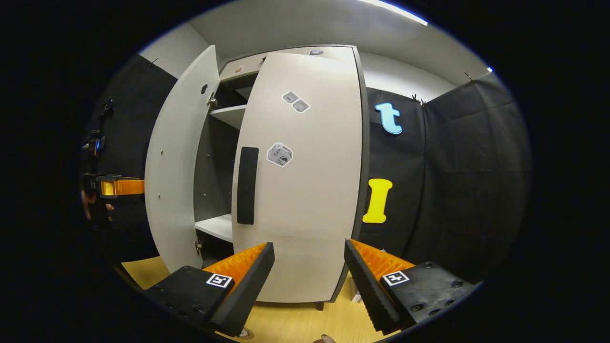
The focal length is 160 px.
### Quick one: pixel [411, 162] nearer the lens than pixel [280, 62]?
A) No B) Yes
A

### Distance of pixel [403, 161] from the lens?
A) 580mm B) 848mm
B

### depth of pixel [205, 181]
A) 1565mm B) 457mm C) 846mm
B

